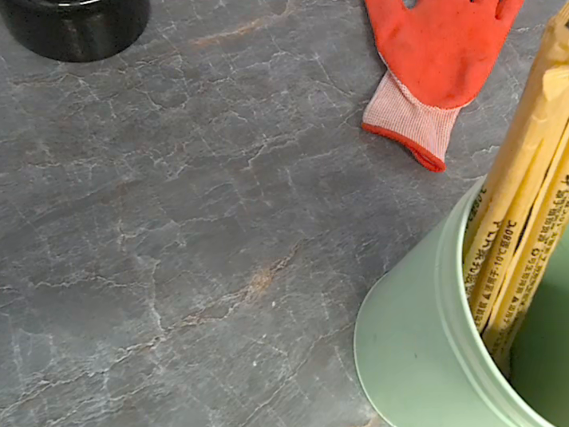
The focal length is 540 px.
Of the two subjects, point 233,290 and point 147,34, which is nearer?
point 233,290

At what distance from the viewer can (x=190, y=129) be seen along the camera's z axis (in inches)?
14.59

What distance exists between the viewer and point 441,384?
21.2cm

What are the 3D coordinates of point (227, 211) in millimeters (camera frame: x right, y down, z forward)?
(-33, -2, 354)

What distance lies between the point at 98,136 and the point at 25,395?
145 mm

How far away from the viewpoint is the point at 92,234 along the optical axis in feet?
1.11

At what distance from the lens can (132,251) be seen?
13.36 inches

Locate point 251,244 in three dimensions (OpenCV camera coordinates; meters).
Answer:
(-0.018, 0.018, 0.348)

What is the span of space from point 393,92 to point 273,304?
173mm

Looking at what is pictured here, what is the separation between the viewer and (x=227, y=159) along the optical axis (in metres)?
0.37

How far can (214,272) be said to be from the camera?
340 millimetres

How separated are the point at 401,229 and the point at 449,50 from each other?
0.481 feet

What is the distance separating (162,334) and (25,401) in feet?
0.23

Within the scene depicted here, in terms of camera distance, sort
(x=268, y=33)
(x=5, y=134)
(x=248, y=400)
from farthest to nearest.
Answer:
1. (x=268, y=33)
2. (x=5, y=134)
3. (x=248, y=400)

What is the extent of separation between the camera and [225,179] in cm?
36.1

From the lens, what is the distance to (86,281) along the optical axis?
1.084 feet

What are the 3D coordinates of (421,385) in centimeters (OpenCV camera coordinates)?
(6.2, 7.1, 23.5)

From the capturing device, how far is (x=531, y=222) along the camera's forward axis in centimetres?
20.8

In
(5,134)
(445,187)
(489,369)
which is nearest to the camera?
(489,369)

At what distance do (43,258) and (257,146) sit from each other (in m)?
0.14

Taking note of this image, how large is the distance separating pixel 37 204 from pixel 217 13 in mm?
175

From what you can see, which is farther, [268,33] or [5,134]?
[268,33]
